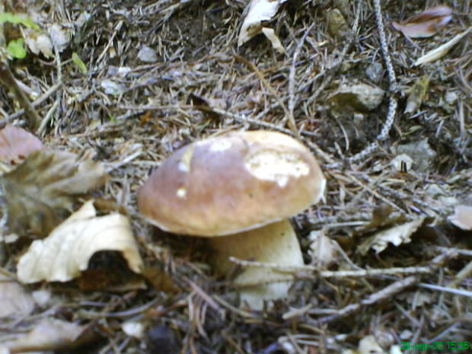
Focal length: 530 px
[request] Across, is the mushroom stem bigger than 8.1 cm?
[reply] No
[request] Which would measure longer end to end, the brown mushroom cap or the small stone at 356,97?
[reply] The brown mushroom cap
[request] What is the true 3D distance from the brown mushroom cap at 231,184 to the twig at 385,291? Roughly is fine.
[reply] 10 cm
